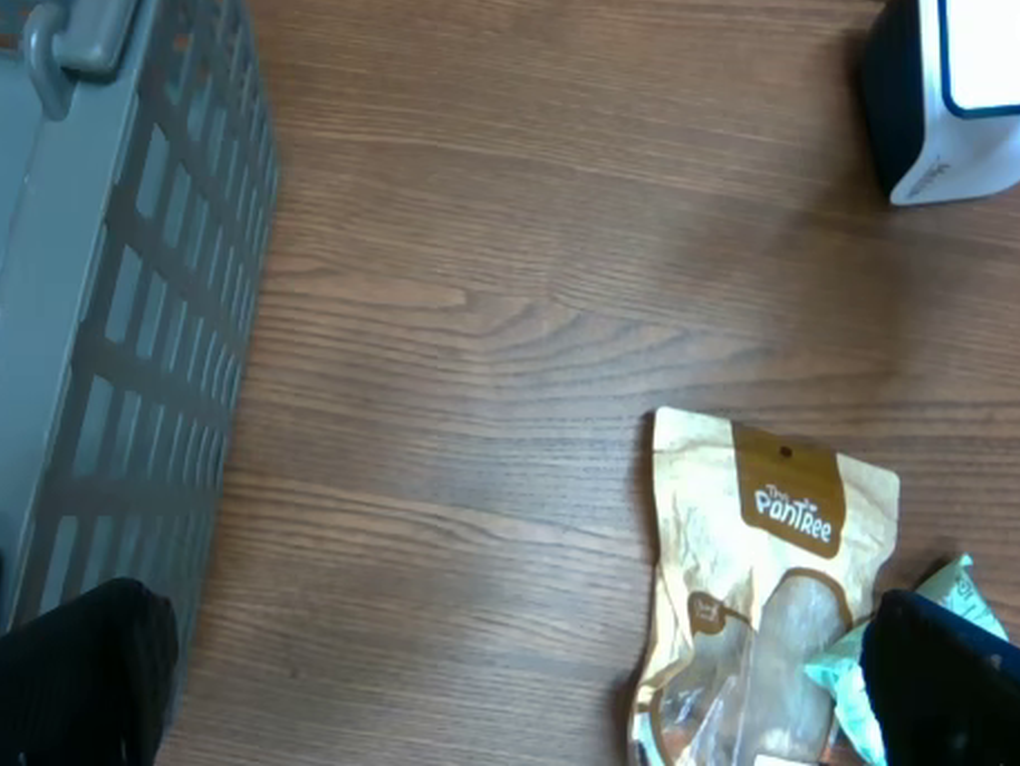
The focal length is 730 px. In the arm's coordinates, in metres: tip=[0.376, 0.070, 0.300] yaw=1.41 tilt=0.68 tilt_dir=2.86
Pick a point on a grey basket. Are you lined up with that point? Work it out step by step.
Grey basket: at (130, 298)
Going straight down, the gripper lands at: (451, 551)
Error right in the image ≈ -0.096 m
Error up in the image ≈ 0.073 m
Image right, in the arm's axes = (cos(yaw), sin(yaw)) = (cos(1.41), sin(1.41)) = (0.160, 0.987)
Image up, in the arm's axes = (-sin(yaw), cos(yaw)) = (-0.987, 0.160)
Move = error right · image right + error up · image up = -0.096 · (0.160, 0.987) + 0.073 · (-0.987, 0.160) = (-0.087, -0.083) m
Goal = tip + move = (0.376, 0.070) + (-0.087, -0.083) = (0.289, -0.013) m
Length of the move = √((-0.087)² + (-0.083)²) = 0.120 m
Lined up (within 0.02 m)? 0.120 ≥ 0.02, so no
